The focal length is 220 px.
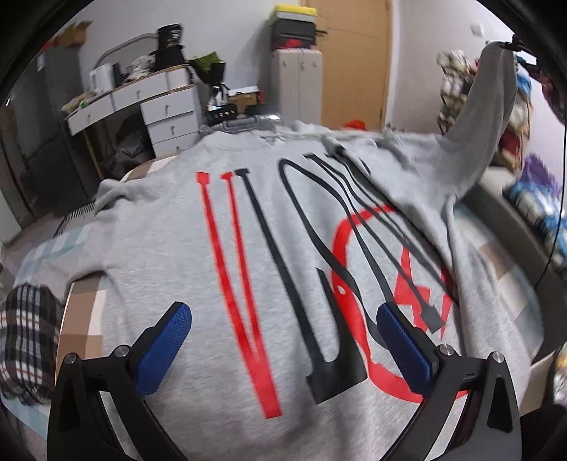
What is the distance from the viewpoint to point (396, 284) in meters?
0.194

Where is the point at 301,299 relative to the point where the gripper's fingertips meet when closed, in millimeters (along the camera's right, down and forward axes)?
(16, 14, 55)

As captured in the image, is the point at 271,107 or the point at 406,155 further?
the point at 271,107

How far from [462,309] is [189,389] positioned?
251mm

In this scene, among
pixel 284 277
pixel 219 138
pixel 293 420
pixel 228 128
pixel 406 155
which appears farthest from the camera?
pixel 228 128

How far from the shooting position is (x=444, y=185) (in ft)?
0.926

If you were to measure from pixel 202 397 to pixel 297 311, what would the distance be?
4.25 inches

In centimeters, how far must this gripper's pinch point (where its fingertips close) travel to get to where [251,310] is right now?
6.4

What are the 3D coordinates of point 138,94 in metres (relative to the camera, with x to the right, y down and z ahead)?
(-0.862, -0.882, 0.848)

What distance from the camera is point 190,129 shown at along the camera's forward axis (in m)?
1.148

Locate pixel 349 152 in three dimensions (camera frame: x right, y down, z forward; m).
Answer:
(0.116, -0.158, 0.345)

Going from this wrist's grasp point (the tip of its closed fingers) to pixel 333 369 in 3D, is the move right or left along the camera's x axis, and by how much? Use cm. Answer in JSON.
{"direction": "right", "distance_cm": 3.8}

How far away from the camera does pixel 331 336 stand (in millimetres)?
158

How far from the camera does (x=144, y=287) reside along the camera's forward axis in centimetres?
18.7

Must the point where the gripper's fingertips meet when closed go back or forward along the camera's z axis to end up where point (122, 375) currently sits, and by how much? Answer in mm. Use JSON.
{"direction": "back", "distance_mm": 83}

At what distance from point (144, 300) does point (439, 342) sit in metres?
0.281

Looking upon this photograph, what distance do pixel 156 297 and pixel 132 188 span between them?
8.78 inches

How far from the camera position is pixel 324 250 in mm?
223

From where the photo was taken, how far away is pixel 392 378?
0.132m

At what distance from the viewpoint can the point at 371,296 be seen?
7.32 inches

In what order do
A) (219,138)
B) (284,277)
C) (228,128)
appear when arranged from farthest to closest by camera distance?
(228,128) > (219,138) > (284,277)

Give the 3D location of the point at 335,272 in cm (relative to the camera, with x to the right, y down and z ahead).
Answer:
(4.8, 2.7, 19.7)

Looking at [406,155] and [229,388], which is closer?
[229,388]

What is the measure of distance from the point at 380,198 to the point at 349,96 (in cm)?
189.8

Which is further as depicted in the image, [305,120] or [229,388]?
[305,120]

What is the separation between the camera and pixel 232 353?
155 mm

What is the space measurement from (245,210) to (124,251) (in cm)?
16.7
